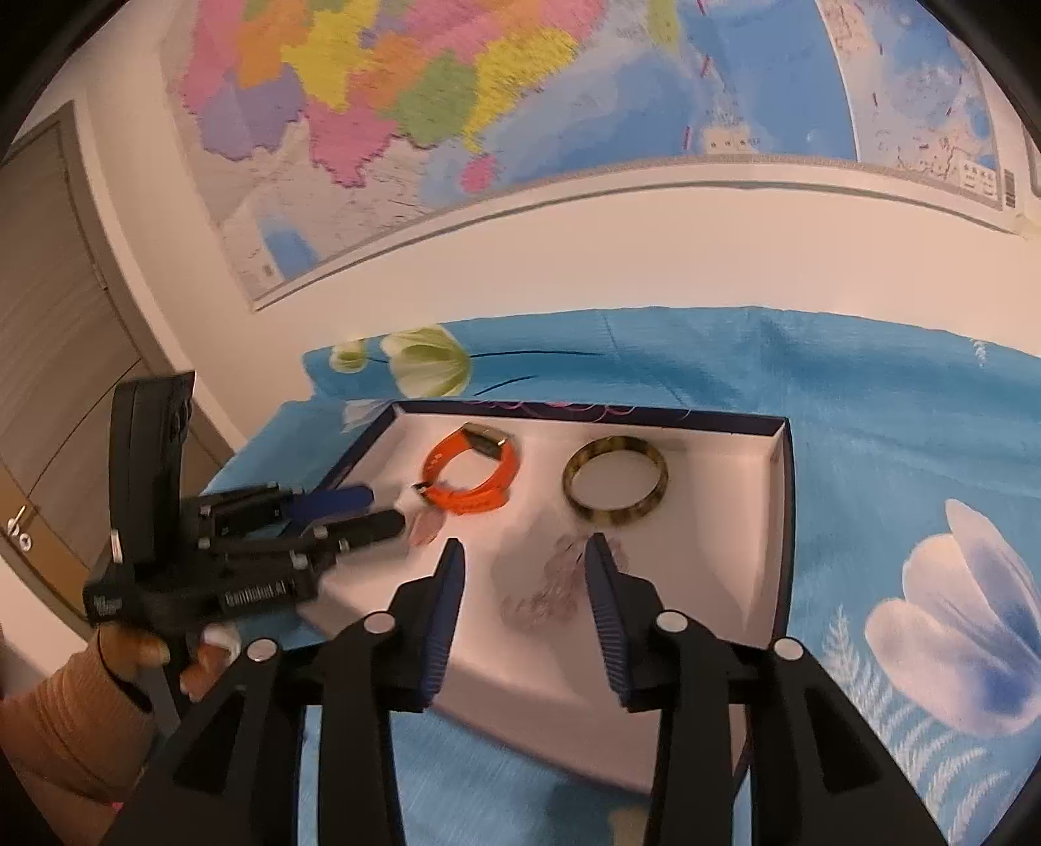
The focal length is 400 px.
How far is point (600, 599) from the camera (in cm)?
9.8
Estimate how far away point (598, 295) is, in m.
0.30
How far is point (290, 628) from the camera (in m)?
0.22
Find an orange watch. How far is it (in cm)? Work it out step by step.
Pixel: (489, 442)
Endpoints: (453, 513), (484, 426)
Apparent size = √((484 − 453)² + (513 − 426)²) = 92 px
Real size ≈ 6.2 cm
Depth = focal length × real size / apparent size = 400 × 6.2 / 92 = 27.0 cm
